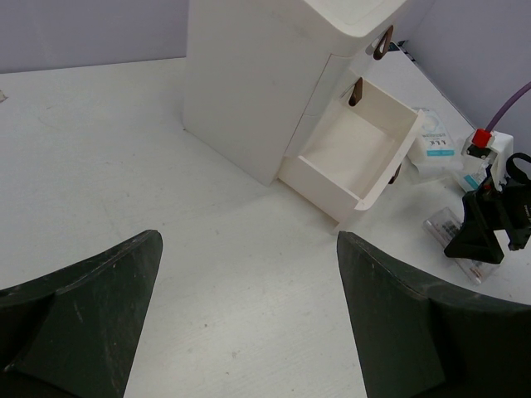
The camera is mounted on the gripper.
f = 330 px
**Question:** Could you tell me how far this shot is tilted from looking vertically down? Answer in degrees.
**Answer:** 34

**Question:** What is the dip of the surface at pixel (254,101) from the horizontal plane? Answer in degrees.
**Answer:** 90

